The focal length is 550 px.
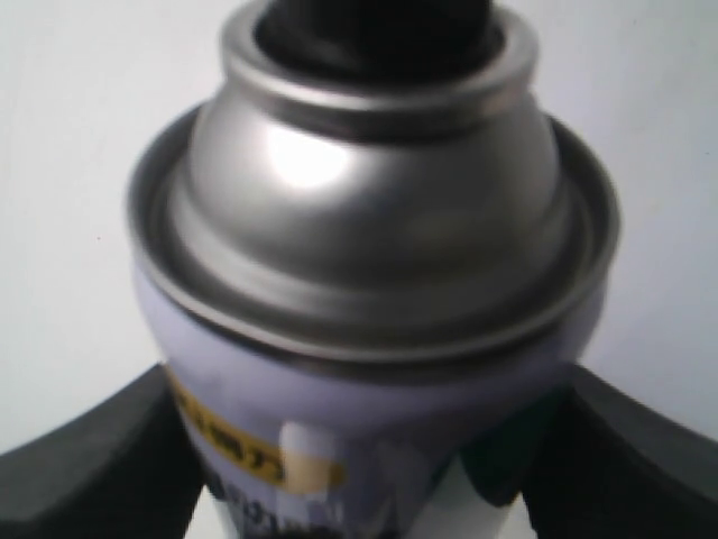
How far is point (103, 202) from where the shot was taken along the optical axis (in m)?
0.370

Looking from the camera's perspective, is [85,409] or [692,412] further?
[85,409]

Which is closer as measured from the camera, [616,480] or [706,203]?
[616,480]

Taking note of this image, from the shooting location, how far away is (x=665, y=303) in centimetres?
18.1

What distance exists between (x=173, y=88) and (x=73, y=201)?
14.1 centimetres

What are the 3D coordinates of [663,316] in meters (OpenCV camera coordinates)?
(0.100, 0.023, 0.182)

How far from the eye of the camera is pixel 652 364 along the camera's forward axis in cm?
18.7

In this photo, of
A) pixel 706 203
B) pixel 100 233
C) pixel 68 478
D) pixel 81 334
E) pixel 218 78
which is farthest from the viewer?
pixel 81 334

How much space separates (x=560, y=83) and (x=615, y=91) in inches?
0.68

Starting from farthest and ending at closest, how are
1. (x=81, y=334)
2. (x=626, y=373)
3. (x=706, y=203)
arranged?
(x=81, y=334), (x=626, y=373), (x=706, y=203)

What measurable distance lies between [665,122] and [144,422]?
0.166 m

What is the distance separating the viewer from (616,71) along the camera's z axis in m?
0.175

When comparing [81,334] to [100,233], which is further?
[81,334]

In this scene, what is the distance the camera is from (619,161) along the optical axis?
0.180 meters

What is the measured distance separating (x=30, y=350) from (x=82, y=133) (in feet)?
0.742

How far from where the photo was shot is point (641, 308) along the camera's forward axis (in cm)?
18.5

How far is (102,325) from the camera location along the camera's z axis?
0.404 m

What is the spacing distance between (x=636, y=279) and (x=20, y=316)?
0.486 metres

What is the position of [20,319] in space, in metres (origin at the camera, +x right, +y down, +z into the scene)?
(-0.290, 0.064, 0.482)

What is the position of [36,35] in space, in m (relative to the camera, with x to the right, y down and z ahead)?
(-0.216, -0.141, 0.375)

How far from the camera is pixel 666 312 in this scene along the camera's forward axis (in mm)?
181

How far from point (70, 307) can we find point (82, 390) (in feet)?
0.228

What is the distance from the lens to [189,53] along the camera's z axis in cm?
29.3
